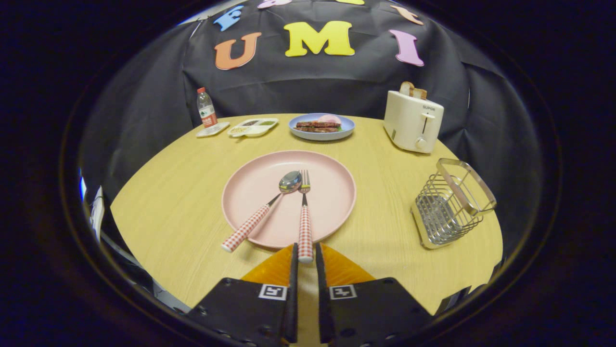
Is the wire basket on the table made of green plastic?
No, the wire basket is made of silvery metal.
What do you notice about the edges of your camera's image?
The edges are curved and fade to black, as with a fisheye lens.
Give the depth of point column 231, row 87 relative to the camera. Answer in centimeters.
63.3 cm
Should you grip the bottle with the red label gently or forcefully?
Gently
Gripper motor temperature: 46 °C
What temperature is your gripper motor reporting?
My gripper motor is reporting 46 °C.
